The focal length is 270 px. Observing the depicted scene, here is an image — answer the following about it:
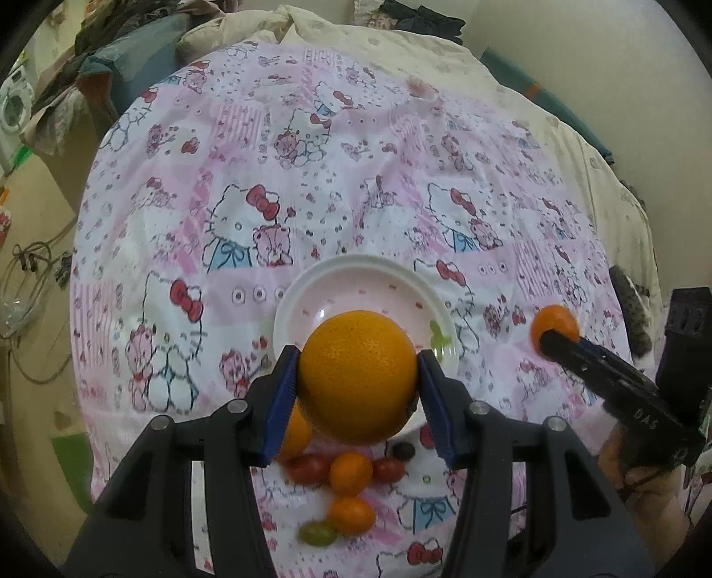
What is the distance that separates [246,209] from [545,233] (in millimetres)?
543

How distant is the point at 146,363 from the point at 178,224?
0.16 metres

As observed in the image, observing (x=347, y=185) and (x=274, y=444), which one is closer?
(x=274, y=444)

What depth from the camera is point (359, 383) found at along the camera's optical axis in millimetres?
95

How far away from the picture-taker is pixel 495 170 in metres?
0.48

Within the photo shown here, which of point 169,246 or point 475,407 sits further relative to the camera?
point 169,246

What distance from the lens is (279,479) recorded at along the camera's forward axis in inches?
7.77

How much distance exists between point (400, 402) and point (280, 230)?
0.853ft

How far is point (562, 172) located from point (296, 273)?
2.846ft

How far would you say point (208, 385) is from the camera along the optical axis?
0.684ft

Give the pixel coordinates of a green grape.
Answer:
[317, 534]

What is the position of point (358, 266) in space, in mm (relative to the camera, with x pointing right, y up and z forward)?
(0, 22, 310)

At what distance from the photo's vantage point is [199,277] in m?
0.26

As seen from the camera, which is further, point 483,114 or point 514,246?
point 483,114

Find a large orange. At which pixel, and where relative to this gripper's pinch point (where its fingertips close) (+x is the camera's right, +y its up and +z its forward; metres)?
(358, 378), offset (0.001, 0.001, -0.034)

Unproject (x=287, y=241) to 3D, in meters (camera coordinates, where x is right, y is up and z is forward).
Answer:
(-0.080, 0.051, 0.306)

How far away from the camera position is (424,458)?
24.3 cm

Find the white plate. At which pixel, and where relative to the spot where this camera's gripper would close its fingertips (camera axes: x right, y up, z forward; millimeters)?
(307, 289), offset (-51, 31, 152)

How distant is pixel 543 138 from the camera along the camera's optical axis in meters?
0.69

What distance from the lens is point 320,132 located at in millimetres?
400
